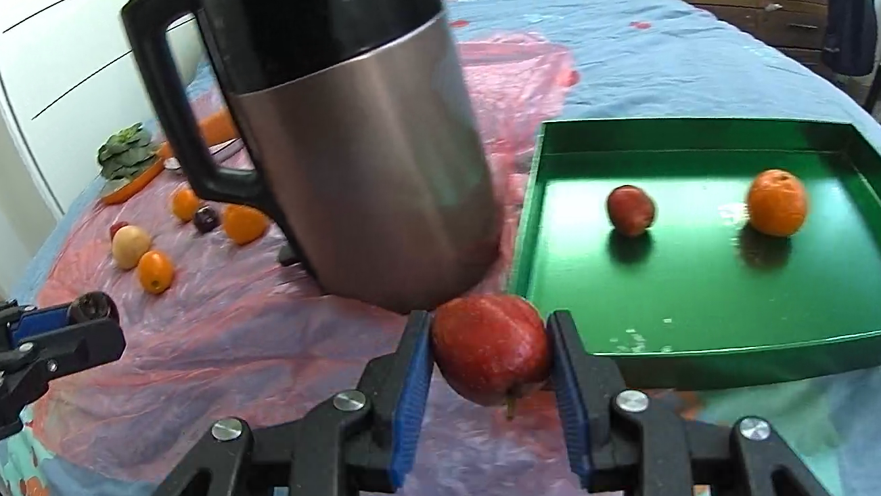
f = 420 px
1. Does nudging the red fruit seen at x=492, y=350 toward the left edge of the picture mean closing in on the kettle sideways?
Yes.
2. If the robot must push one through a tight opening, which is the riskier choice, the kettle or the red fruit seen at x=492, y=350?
The kettle.
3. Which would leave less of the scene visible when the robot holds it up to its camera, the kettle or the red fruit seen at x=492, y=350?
The kettle.
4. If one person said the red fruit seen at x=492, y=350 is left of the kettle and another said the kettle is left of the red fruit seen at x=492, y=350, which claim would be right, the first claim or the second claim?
The second claim.
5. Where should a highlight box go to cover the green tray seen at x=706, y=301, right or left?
Right.
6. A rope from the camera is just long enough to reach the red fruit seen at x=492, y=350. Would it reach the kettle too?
No.
